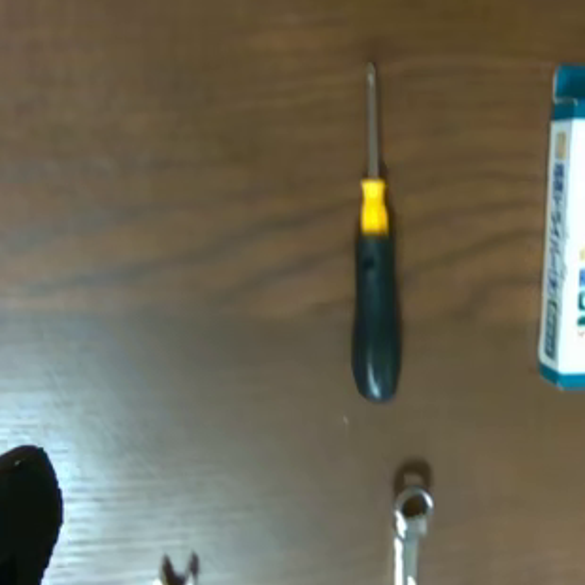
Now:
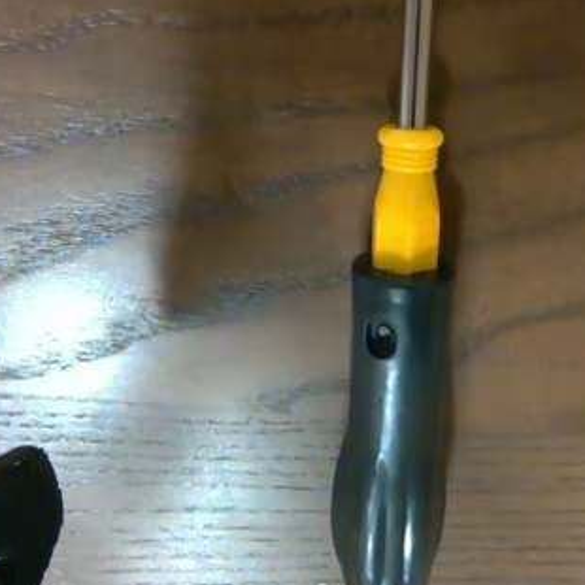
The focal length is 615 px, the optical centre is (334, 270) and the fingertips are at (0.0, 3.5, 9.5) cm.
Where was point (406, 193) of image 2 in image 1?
[374, 206]
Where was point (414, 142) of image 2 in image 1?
[376, 185]
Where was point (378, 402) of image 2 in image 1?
[369, 290]
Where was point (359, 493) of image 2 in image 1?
[363, 339]
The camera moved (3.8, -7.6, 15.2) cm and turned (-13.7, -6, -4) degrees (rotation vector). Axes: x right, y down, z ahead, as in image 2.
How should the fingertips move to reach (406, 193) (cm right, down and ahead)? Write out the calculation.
In image 1: (374, 206)
Lens distortion: small
With the camera's turn undone = (374, 206) rotated by (13.7, 6, 4) degrees = (454, 54)
Shift in y = 54 - 193 = -139 px
Pixels from centre = 54 - 270 = -216 px
Depth = (focal length × move down - pixels from centre × move ahead) / shift = (615 × (-7.6) - (-216) × 15.2) / (-139) = (-4674 - (-3283.2)) / (-139) = -1390.8 / (-139) = 10.0 cm
Right of the camera = (x - centre x) × depth / focal length = (406 - 334) × 10.0 / 615 = 1.2 cm
Down from the camera = (y - centre y) × depth / focal length = (193 - 270) × 10.0 / 615 = -1.3 cm
From the fingertips = (right, down, depth) - fingertips = (1.2, -1.3, 10.0) - (0.0, 3.5, 9.5) = (1.2, -4.8, 0.5) cm
Between the fingers? no
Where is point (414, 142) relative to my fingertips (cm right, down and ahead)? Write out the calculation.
In image 1: (376, 185)
Lens distortion: small
With the camera's turn undone = (376, 185) rotated by (13.7, 6, 4) degrees = (458, 30)
Shift in y = 30 - 142 = -112 px
Pixels from centre = 30 - 270 = -240 px
Depth = (focal length × move down - pixels from centre × move ahead) / shift = (615 × (-7.6) - (-240) × 15.2) / (-112) = (-4674 - (-3648)) / (-112) = -1026 / (-112) = 9.2 cm
Right of the camera = (x - centre x) × depth / focal length = (414 - 334) × 9.2 / 615 = 1.2 cm
Down from the camera = (y - centre y) × depth / focal length = (142 - 270) × 9.2 / 615 = -1.9 cm
From the fingertips = (right, down, depth) - fingertips = (1.2, -1.9, 9.2) - (0.0, 3.5, 9.5) = (1.2, -5.4, -0.3) cm
Between the fingers? no
